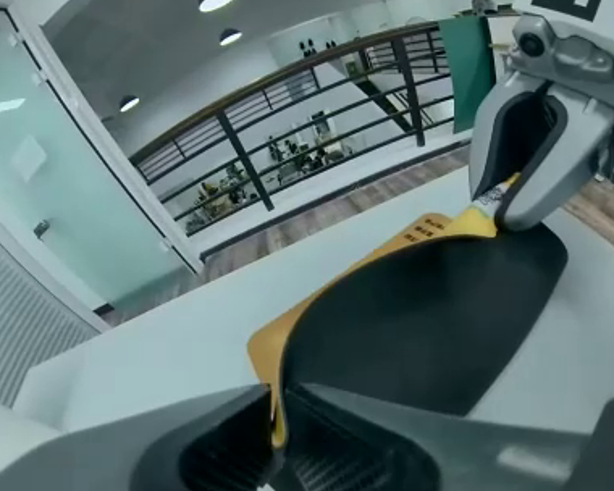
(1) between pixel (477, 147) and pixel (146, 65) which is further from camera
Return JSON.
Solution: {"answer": "pixel (146, 65)"}
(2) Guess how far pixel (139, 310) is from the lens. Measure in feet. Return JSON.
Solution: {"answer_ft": 5.5}
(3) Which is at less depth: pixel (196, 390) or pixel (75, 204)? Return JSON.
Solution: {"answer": "pixel (196, 390)"}
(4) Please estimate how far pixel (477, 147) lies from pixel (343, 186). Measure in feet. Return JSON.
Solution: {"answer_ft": 5.7}
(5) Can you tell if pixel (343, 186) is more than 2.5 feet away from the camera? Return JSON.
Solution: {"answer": true}
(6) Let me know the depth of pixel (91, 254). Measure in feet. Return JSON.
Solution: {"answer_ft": 4.7}
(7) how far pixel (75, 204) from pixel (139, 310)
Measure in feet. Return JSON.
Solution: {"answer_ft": 3.2}
